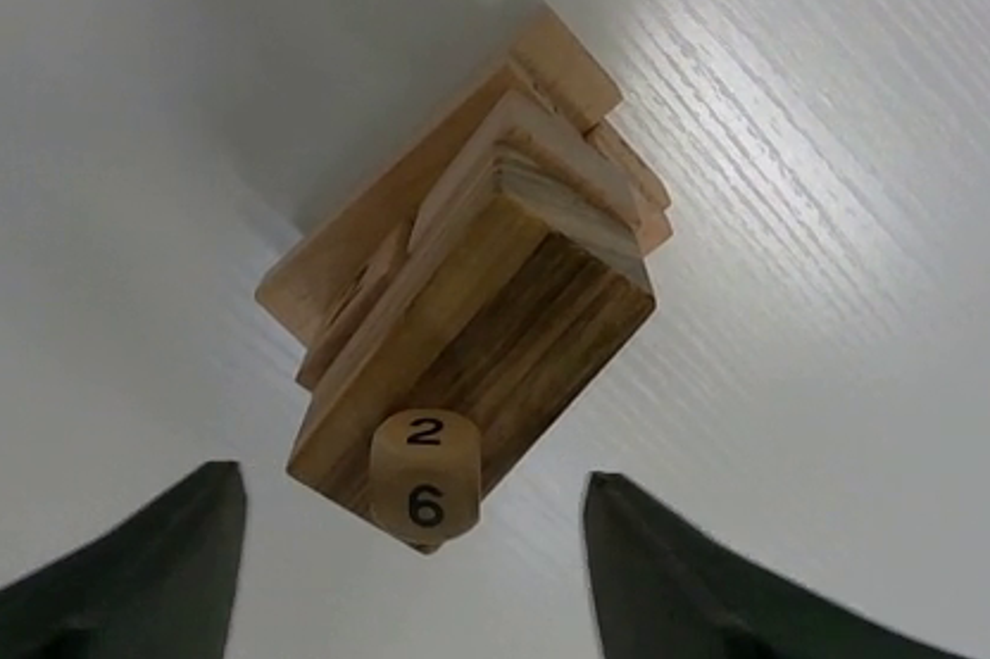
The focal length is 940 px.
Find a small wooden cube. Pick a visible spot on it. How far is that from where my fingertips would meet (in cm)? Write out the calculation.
Where the fingertips would meet: pixel (406, 488), depth: about 14.9 cm
Small wooden cube: pixel (424, 453), depth: about 14.2 cm
Ahead = object depth - fingertip depth = 14.2 - 14.9 = -0.7 cm
Right of the fingertips: about 0.3 cm
Down from the fingertips: about -0.6 cm
Distance = sqrt(ahead^2 + right^2 + down^2) = sqrt((-0.7)^2 + 0.3^2 + (-0.6)^2) = 1.0 cm
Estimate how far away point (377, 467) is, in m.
0.14
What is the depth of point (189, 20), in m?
0.21
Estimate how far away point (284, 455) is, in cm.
25.8
